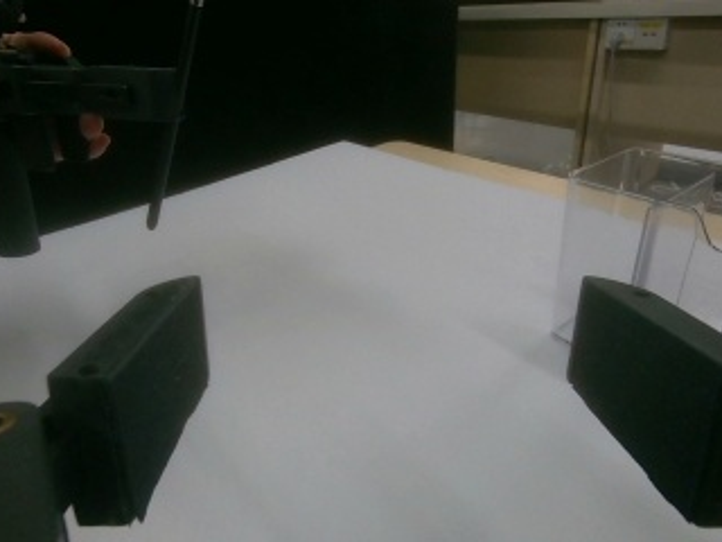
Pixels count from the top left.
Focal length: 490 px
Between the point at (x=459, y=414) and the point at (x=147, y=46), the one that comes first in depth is the point at (x=459, y=414).
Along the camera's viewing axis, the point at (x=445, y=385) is 27.2 cm out.
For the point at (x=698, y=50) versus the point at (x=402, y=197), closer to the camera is the point at (x=402, y=197).
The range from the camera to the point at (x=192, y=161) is 132.0 cm.
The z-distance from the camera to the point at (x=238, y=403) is 27.4 cm.
